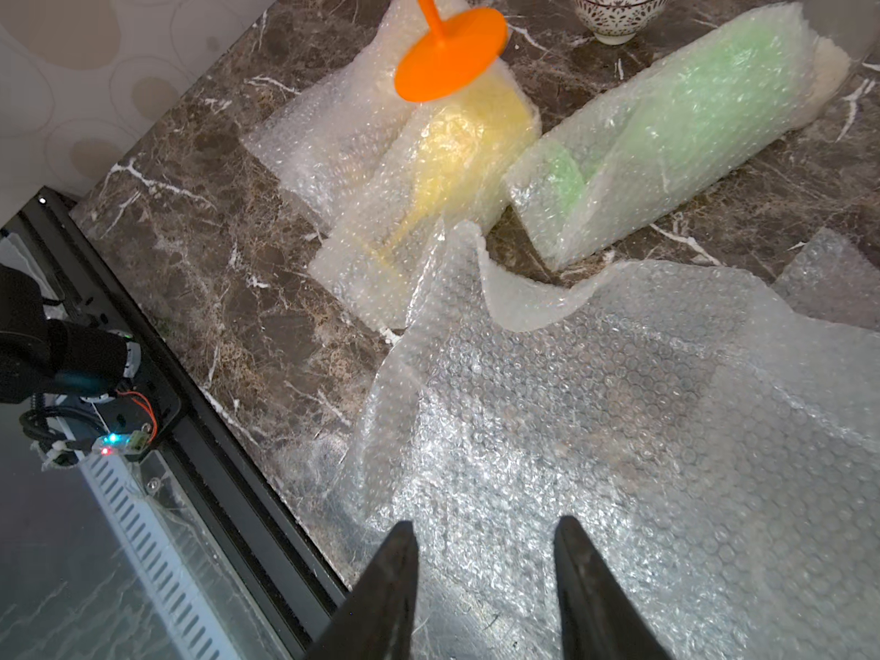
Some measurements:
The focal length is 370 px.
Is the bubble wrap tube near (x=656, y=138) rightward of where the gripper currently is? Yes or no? Yes
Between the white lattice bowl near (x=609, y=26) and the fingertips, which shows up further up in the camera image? In the camera image, the white lattice bowl near (x=609, y=26) appears further up.
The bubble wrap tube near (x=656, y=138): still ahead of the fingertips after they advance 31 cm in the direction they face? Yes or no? No
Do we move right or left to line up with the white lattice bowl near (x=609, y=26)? Easy: right.
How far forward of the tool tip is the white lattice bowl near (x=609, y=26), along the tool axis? About 37.6 cm, forward only.
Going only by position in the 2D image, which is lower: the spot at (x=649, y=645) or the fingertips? In the 2D image, the spot at (x=649, y=645) appears lower than the fingertips.
